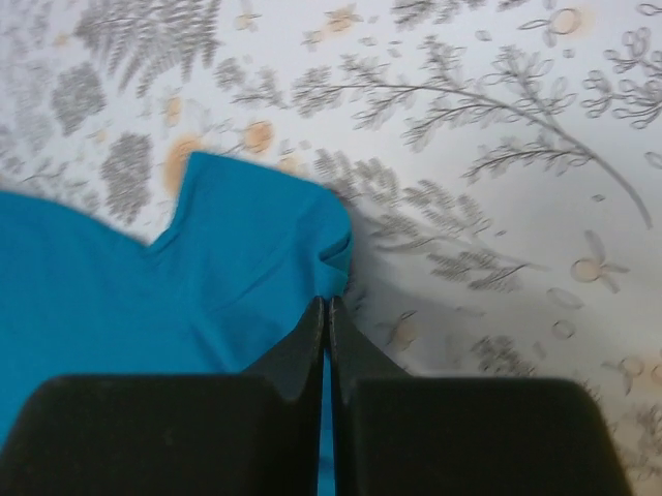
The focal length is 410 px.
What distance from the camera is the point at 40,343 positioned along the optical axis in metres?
0.32

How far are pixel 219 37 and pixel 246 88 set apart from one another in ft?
0.13

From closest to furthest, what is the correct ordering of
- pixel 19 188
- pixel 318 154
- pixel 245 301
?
1. pixel 318 154
2. pixel 245 301
3. pixel 19 188

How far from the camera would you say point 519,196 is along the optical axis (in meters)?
0.15

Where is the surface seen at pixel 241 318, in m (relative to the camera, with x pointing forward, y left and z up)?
(0.223, 0.049, -0.036)

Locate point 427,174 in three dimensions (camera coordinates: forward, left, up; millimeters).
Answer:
(171, -40, 33)

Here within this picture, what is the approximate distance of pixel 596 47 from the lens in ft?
0.46

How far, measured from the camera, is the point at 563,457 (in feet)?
0.10

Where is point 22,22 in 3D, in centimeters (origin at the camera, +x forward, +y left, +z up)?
(34.5, 26.4, 19.7)

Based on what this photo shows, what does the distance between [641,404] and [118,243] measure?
29.4cm

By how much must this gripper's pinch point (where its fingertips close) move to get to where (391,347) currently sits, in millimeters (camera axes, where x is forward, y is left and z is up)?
(28, -28, -22)

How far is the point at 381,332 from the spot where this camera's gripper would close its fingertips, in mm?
44

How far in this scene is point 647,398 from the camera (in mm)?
135

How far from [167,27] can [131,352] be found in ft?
0.69

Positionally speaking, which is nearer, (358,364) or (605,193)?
(358,364)

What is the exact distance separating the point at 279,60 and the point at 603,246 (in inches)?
6.69

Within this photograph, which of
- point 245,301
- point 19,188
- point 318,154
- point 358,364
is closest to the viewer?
point 358,364

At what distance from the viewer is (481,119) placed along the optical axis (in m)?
0.16

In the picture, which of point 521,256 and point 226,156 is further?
point 226,156

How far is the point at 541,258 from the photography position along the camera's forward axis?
15.0cm

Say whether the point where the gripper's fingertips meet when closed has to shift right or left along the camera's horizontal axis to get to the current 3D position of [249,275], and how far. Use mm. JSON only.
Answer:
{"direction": "left", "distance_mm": 43}

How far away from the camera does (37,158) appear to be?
33.6cm

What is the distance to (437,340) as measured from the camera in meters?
0.17

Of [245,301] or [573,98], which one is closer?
[573,98]

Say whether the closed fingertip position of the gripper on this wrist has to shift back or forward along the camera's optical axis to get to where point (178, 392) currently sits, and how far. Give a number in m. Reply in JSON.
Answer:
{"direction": "back", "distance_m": 0.116}

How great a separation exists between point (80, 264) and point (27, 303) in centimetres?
7.9

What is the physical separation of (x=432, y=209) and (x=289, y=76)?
0.335 ft
